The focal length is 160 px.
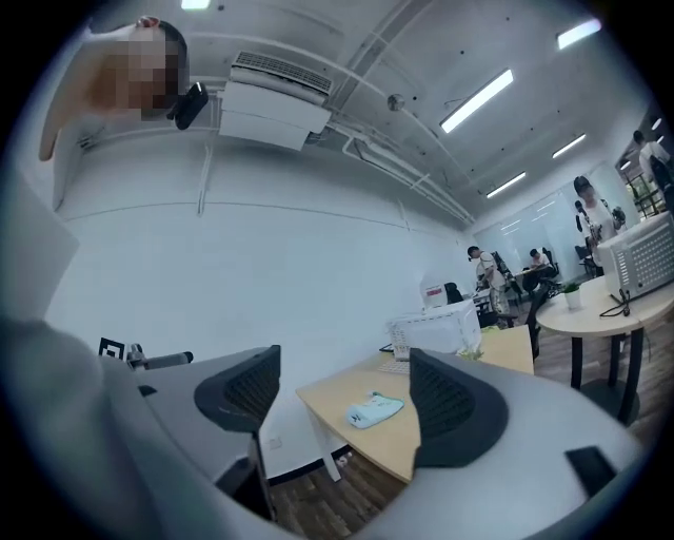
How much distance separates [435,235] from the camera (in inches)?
115.65

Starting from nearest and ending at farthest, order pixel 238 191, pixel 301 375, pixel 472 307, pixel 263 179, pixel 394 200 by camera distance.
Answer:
1. pixel 472 307
2. pixel 301 375
3. pixel 238 191
4. pixel 263 179
5. pixel 394 200

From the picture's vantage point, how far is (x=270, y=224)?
4.017 feet

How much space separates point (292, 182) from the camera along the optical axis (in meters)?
1.489

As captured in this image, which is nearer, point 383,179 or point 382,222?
point 382,222

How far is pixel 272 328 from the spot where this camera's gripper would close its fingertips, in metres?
1.030

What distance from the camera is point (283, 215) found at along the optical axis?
131.5 centimetres

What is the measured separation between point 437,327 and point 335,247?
1.090m

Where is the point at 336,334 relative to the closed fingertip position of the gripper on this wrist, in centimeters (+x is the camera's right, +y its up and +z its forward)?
(-2.0, -44.8, 108.6)

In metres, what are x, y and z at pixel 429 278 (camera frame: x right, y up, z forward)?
(1.152, -0.105, 1.897)

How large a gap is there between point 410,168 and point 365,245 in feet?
4.452

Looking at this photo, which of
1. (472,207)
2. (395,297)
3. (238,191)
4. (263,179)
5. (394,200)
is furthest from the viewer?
(472,207)

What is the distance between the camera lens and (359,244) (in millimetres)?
1671

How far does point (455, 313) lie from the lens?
604 mm

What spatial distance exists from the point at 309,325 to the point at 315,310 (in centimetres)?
12.1

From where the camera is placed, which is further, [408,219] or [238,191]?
[408,219]

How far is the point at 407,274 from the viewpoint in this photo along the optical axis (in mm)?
1933

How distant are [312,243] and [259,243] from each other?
444 mm

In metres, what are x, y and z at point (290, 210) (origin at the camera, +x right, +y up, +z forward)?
(-0.455, 0.552, 1.366)

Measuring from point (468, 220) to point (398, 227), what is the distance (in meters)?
3.406

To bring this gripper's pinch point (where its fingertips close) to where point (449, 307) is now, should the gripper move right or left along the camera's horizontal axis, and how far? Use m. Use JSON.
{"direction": "right", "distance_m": 0.621}

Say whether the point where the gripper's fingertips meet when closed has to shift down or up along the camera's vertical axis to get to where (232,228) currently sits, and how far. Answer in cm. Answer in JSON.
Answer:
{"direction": "up", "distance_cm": 37.4}

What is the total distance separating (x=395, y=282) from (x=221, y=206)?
6.075 feet

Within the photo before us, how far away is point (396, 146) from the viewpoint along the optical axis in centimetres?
200.5

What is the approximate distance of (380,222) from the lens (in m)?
2.033

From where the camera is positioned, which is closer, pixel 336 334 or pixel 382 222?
pixel 336 334

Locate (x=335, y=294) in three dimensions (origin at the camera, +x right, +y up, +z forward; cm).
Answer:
(-3.8, -20.1, 131.6)
